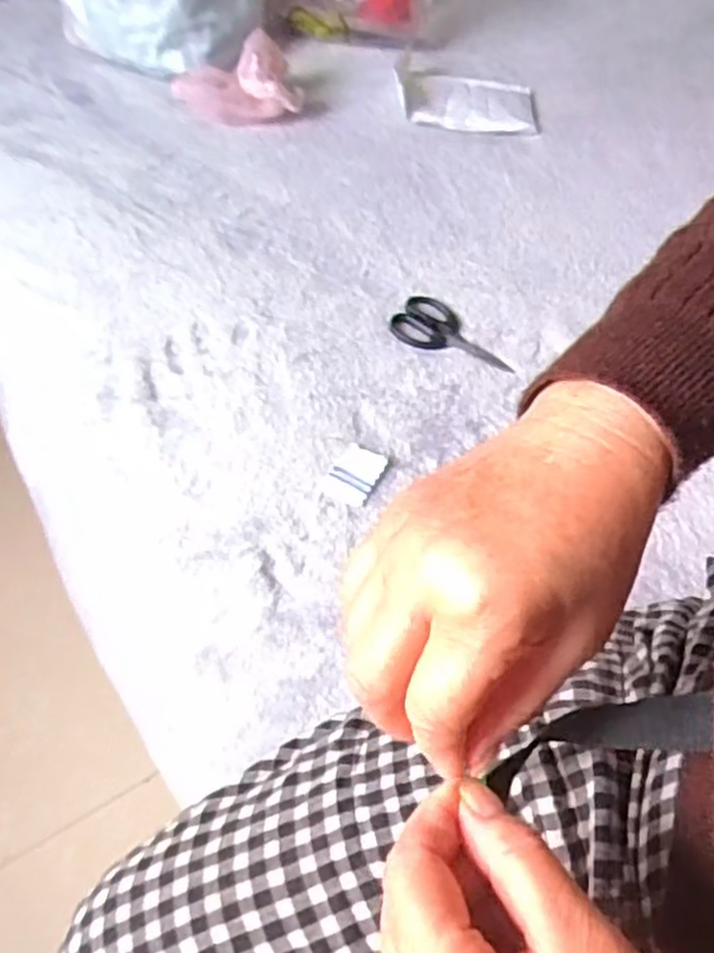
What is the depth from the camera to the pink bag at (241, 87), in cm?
81.9
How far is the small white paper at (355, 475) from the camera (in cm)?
55.8
